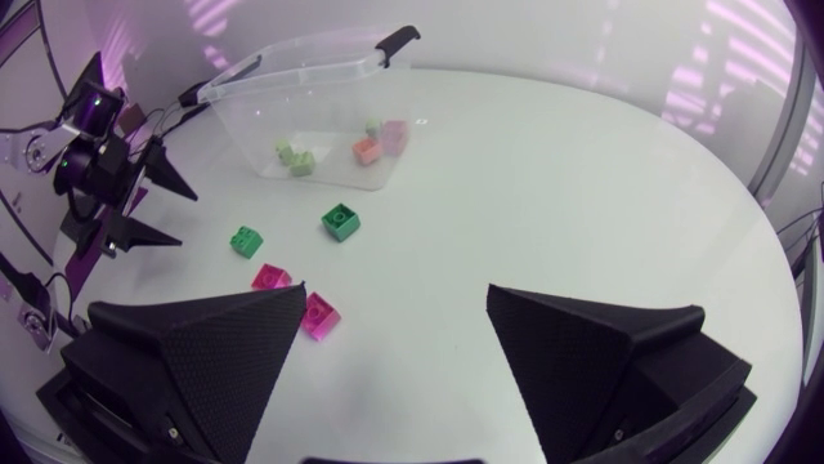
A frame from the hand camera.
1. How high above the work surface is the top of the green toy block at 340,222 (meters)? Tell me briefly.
Its top is 0.023 meters up.
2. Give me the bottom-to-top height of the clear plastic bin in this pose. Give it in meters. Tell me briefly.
I'd say 0.179 meters.
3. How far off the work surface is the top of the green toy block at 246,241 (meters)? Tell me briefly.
Its top is 0.021 meters up.
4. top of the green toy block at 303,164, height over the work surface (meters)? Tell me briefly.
It reaches 0.051 meters.
